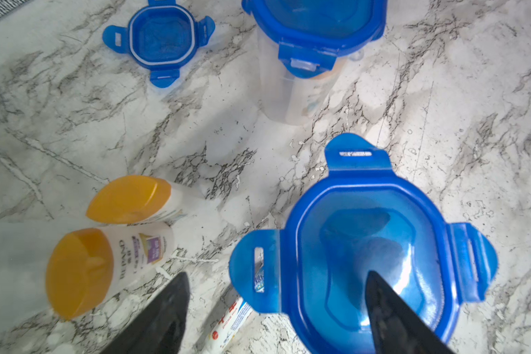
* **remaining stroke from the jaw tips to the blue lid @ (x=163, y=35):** 9 inches
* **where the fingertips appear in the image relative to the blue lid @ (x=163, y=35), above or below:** below
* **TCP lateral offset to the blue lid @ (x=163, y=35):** left by 5 inches
